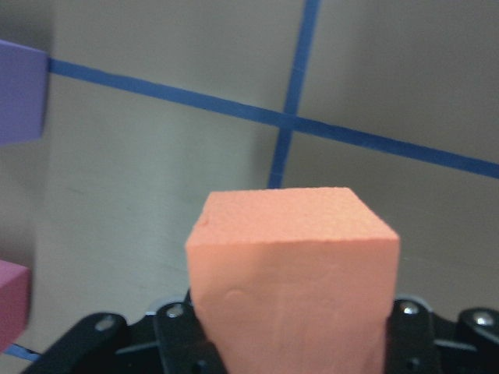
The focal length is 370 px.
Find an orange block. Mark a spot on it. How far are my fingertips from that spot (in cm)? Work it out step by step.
Where the fingertips would meet: pixel (282, 274), depth ~ 15.9 cm
Orange block: pixel (293, 265), depth ~ 10.9 cm
Forward = object depth - fingertip depth = 10.9 - 15.9 = -5.0 cm
Right of the fingertips ~ 0.0 cm
Down from the fingertips ~ -1.5 cm
Total distance = sqrt(forward**2 + right**2 + down**2) = sqrt((-5.0)**2 + 0.0**2 + (-1.5)**2) = 5.2 cm
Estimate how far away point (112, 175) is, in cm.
26.0
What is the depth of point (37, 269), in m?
0.279
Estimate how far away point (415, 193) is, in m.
0.251
